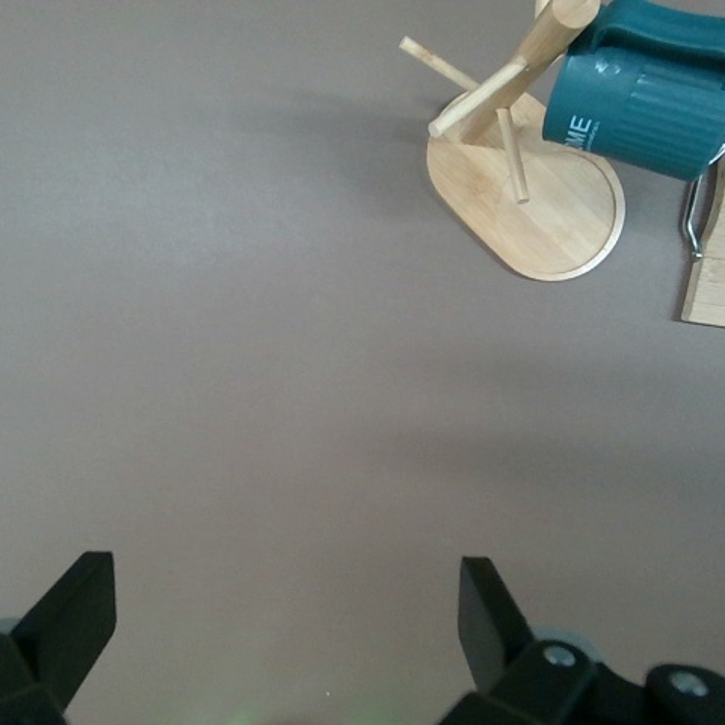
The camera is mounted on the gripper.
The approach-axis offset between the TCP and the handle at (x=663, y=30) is 15.5 cm.
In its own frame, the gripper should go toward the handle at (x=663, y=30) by 18.5 cm right and 22.4 cm up.
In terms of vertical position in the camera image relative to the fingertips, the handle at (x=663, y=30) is further up.
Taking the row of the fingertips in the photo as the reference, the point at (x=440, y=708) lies below it.
